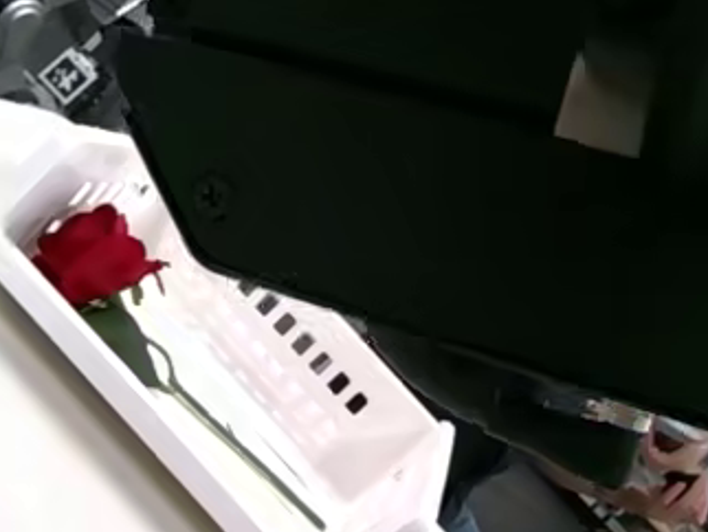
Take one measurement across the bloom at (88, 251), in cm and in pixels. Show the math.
True span ≈ 6.3 cm
Endpoints: (64, 223), (121, 289)
Apparent span = √((121 − 64)² + (289 − 223)²) = 87 px
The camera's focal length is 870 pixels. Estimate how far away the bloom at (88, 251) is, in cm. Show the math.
Distance from the camera = focal length × true span / apparent span = 870 × 6.3 / 87 = 63.0 cm
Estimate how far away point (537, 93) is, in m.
0.078
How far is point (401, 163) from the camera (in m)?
0.082
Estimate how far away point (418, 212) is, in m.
0.082
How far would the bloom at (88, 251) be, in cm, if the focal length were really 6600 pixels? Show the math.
Distance from the camera = focal length × true span / apparent span = 6600 × 6.3 / 87 = 477.9 cm
